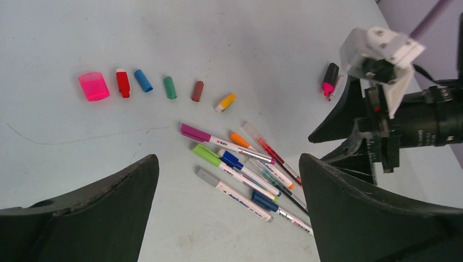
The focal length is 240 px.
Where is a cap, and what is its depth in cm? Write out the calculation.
Location: (259, 199)
Edges: (252, 194), (277, 210)
Size in pixels = √((277 - 252)² + (210 - 194)²) = 30 px
Actual size ≈ 4.3 cm
Distance from the camera = focal length · actual size / size in pixels = 240 · 4.3 / 30 = 34.4 cm
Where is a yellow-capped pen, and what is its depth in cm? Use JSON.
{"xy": [227, 101], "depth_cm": 35.3}
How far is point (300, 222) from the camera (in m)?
0.334
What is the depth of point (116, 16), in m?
0.341
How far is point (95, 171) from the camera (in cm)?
26.2
